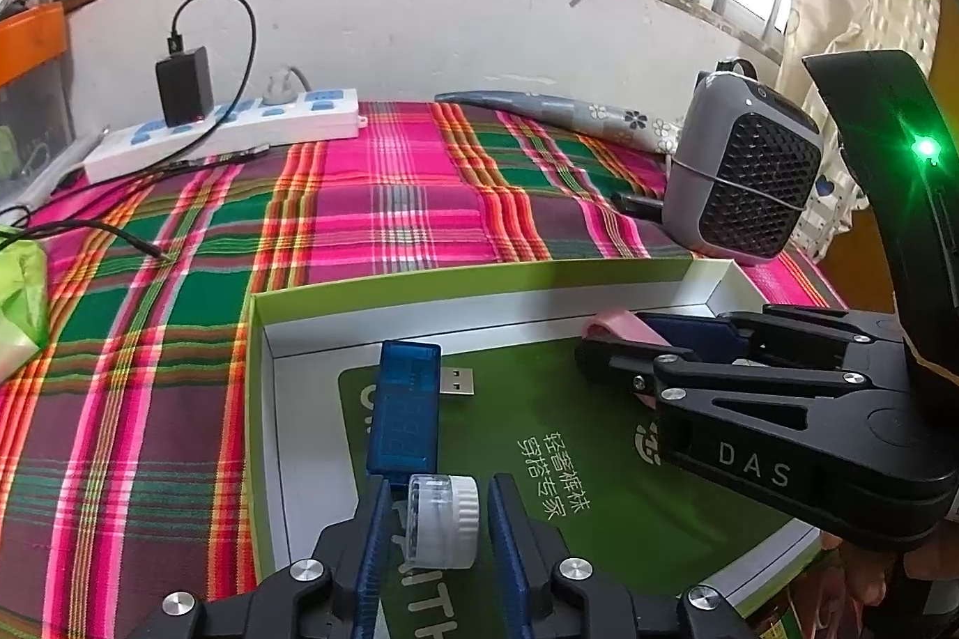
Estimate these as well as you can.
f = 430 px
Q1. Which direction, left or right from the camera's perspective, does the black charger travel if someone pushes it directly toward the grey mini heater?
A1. Right.

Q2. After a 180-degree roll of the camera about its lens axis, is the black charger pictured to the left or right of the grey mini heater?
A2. Right.

